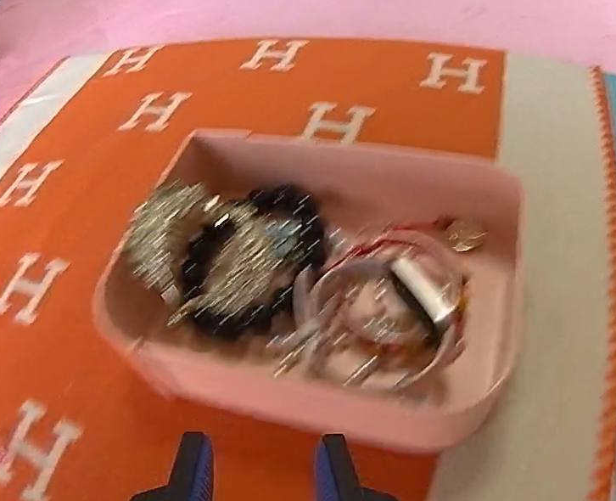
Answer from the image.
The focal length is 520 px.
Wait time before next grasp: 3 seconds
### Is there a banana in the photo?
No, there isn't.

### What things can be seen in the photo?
A pink tray, bracelet-like loops, shiny trinkets, patterned orange fabric and gripper tips

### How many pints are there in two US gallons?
16 pints

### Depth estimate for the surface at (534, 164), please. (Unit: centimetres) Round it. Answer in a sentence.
The camera sees the surface at (534, 164) at a depth of 30 cm.

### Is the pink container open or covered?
The pink container is open at the top.

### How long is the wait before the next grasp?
The wait before the next grasp is 3 seconds.

